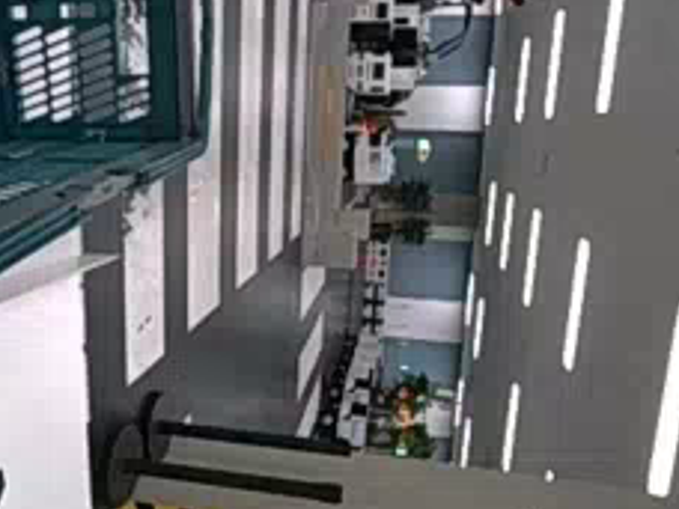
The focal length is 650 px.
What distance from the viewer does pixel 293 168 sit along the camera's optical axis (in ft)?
19.383

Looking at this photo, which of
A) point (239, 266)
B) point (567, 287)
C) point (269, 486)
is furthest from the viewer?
point (567, 287)

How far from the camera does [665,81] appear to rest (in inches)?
188.21

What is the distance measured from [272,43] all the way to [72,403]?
444.5cm

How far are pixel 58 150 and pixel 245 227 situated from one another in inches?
153.23

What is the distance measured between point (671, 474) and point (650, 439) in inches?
14.43

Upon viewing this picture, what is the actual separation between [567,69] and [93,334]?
6869 mm

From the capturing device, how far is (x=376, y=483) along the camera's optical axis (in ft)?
9.409

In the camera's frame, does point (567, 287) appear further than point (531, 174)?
No

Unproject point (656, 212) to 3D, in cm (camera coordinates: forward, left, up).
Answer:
(469.3, -210.4, 27.5)

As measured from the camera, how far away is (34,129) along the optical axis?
0.464 meters

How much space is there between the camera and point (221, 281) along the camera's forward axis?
377.4cm

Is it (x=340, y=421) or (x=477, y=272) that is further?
(x=477, y=272)

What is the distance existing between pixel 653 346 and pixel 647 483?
87.1cm

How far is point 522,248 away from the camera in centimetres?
919.9

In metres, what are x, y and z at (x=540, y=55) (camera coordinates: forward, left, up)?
(9.179, -2.631, 2.667)

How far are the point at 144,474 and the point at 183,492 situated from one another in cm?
22.4

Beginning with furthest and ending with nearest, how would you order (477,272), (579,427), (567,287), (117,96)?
1. (477,272)
2. (567,287)
3. (579,427)
4. (117,96)

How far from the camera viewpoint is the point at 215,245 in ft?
11.914

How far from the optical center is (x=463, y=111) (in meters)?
12.489

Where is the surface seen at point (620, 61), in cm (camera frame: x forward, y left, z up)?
(580.8, -230.7, 161.2)

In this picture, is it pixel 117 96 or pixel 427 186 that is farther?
pixel 427 186

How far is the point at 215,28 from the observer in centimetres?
335.7
